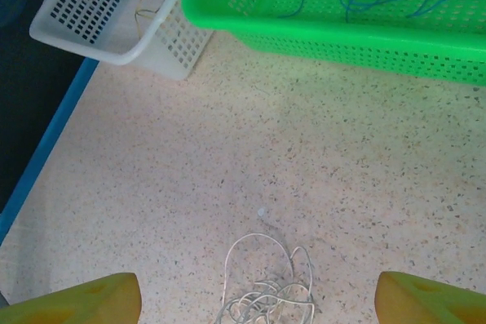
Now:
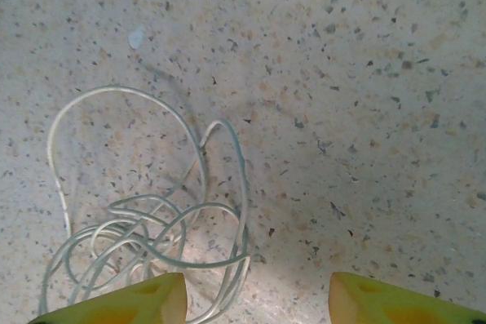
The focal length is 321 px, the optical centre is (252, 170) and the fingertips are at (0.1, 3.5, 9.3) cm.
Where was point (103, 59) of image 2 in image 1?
[245, 220]
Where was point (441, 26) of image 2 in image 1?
[384, 209]
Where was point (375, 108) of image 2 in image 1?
[363, 241]
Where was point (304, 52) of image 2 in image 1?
[333, 219]
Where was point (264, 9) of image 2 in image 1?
[316, 201]
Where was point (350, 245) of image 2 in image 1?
[359, 301]
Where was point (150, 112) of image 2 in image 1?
[267, 243]
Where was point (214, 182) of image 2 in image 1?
[297, 274]
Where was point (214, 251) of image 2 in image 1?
[297, 308]
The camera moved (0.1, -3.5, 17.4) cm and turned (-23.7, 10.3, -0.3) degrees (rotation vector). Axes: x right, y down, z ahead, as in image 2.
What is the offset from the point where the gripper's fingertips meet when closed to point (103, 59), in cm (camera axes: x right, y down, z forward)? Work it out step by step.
Match in image 1: (245, 220)
Lens distortion: small
Without the rotation = (245, 220) rotated by (23.7, -10.3, 0.3) degrees = (185, 84)
Parallax in x = 185 - 103 = 82 px
Pixels from centre = 185 - 252 = -67 px
Depth = (focal length * move right - pixels from centre * move ahead) / parallax = (321 * 0.1 - (-67) * 17.4) / 82 = (32.1 - (-1165.8)) / 82 = 1197.9 / 82 = 14.6 cm
Right of the camera = (x - centre x) * depth / focal length = (103 - 252) * 14.6 / 321 = -6.8 cm
Down from the camera = (y - centre y) * depth / focal length = (59 - 170) * 14.6 / 321 = -5.0 cm
Offset = (right, down, depth) - fingertips = (-6.8, -5.0, 14.6) - (0.1, 3.5, 9.3) = (-6.9, -8.5, 5.3) cm
Between the fingers? no
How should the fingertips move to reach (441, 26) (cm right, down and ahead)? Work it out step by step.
Match in image 1: (384, 209)
Lens distortion: small
Without the rotation = (384, 209) rotated by (23.7, -10.3, 0.3) degrees = (323, 75)
Parallax in x = 323 - 441 = -118 px
Pixels from centre = 323 - 252 = 71 px
Depth = (focal length * move right - pixels from centre * move ahead) / parallax = (321 * 0.1 - 71 * 17.4) / (-118) = (32.1 - 1235.4) / (-118) = -1203.3 / (-118) = 10.2 cm
Right of the camera ~ 6.1 cm
Down from the camera ~ -4.7 cm
Offset = (right, down, depth) - fingertips = (6.1, -4.7, 10.2) - (0.1, 3.5, 9.3) = (6.0, -8.2, 0.9) cm
Between the fingers? no
